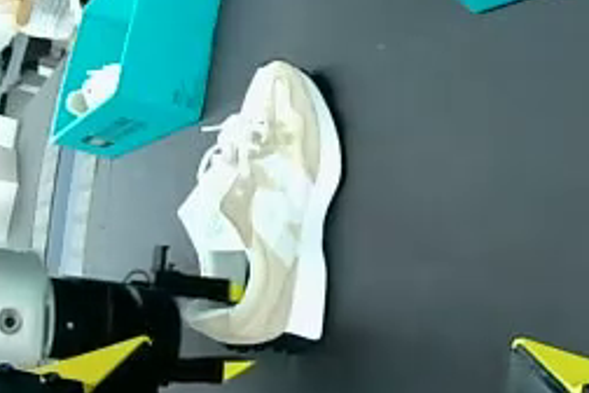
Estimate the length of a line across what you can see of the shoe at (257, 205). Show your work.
Actual size ≈ 27.0 cm
Endpoints: (241, 344), (275, 63)
Size in the image = √((275 - 241)² + (344 - 63)²) = 283 px
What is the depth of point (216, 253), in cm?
44.2
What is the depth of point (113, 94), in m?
0.603
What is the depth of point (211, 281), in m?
0.415
